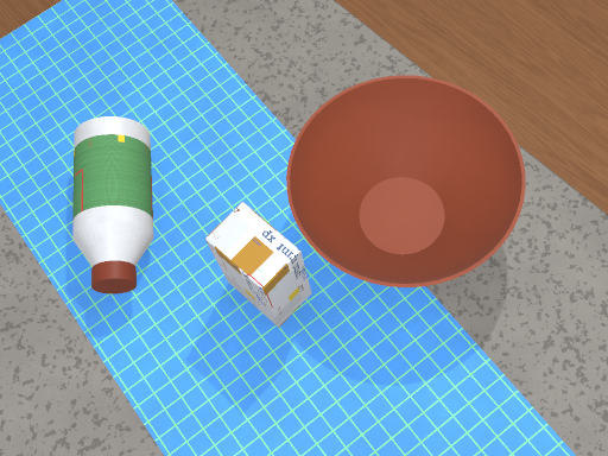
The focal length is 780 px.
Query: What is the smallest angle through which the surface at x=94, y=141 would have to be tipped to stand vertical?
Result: 80°
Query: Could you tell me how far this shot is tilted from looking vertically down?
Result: 24°
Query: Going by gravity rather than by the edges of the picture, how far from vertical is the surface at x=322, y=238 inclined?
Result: 31°
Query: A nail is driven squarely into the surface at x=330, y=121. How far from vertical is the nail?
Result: 62°
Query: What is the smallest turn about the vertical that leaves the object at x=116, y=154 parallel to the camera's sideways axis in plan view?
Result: 84°
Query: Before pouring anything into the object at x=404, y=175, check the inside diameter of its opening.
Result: 0.15 m
